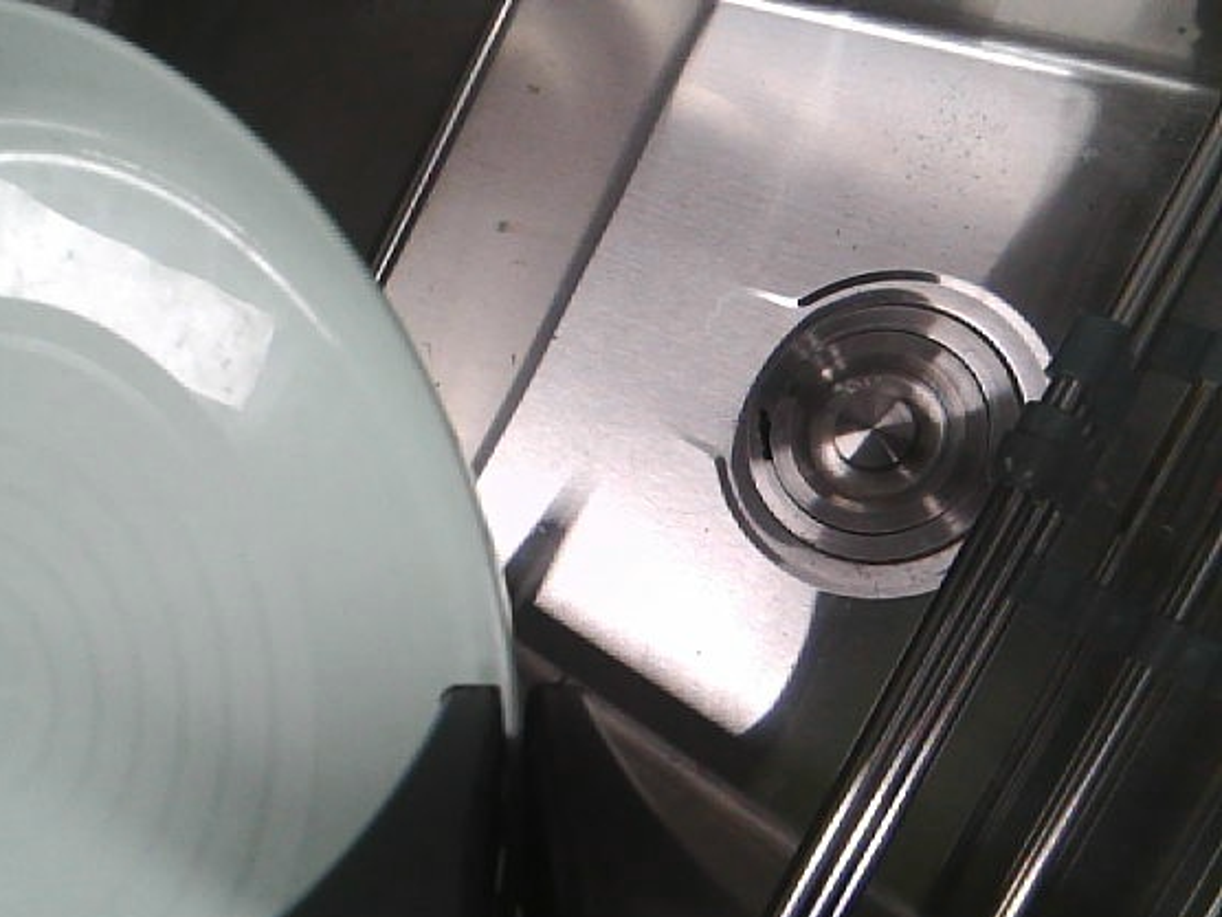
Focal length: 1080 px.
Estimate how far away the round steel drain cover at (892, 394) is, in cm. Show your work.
Real size: about 13.5 cm
Endpoints: (800, 577), (949, 283)
Apparent size = sqrt((949 - 800)^2 + (577 - 283)^2) = 330 px
Depth = focal length * real size / apparent size = 1080 * 13.5 / 330 = 44.2 cm
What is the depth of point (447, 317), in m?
0.565
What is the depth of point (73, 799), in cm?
15.6
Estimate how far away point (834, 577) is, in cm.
44.8
